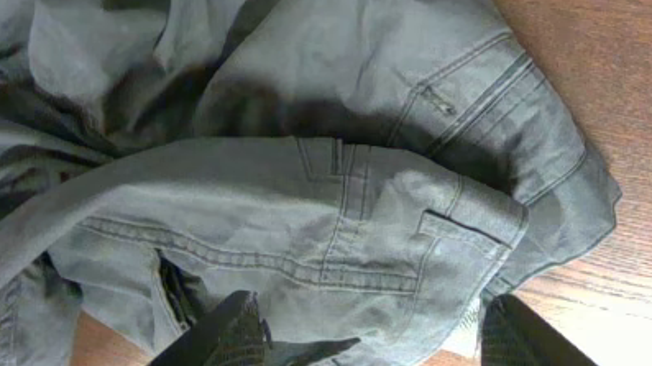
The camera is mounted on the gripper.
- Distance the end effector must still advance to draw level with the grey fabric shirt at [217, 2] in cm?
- Counting only the direction the gripper points, the grey fabric shirt is ahead of the jaw tips by 24.5 cm.
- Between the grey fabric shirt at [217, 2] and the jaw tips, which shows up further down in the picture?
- In the picture, the jaw tips appear further down.
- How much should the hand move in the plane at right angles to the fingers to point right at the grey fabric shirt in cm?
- To point right at the grey fabric shirt, I need to shift 9.3 cm to the left and 0.6 cm up.
